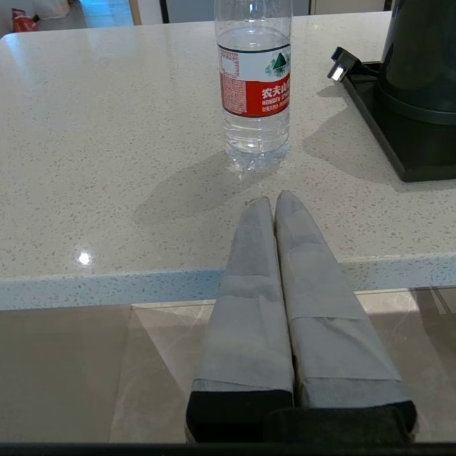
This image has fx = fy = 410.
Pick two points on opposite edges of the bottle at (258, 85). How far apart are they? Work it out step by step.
Actual size ≈ 6.0 cm
Edge pixels: (220, 85), (289, 85)
Size in pixels = 289 − 220 = 69 px
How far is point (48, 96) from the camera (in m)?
0.56
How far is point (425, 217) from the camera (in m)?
0.36
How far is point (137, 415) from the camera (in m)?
1.21
